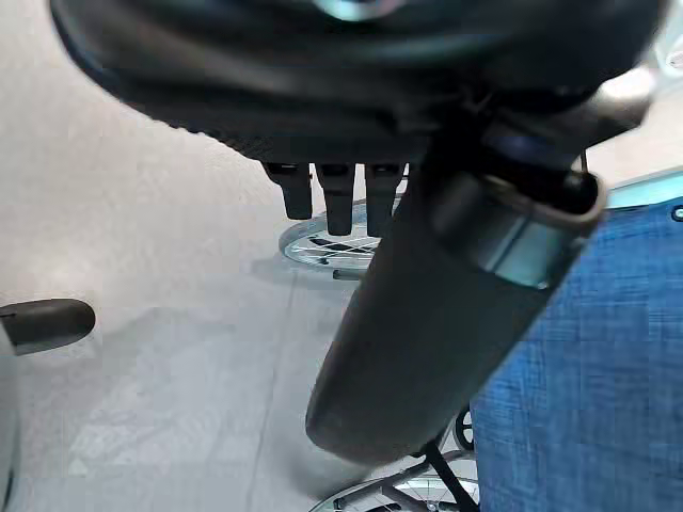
How much more distant from the viewpoint is the point at column 209, row 479 than the point at column 109, row 314 (centimeters)? Digits only.
7.6

How much more distant from the viewpoint is the point at column 202, row 440 than the point at column 324, row 122 (centimeters)? Digits only.
51.6

Is the point at column 195, row 347 more than 20 centimeters from where the picture was taken? (yes/no)
Yes.

Compute the norm of the vector from the point at column 209, row 479 to the point at column 324, row 122. Give it in centimeters. Digits only.
71.1

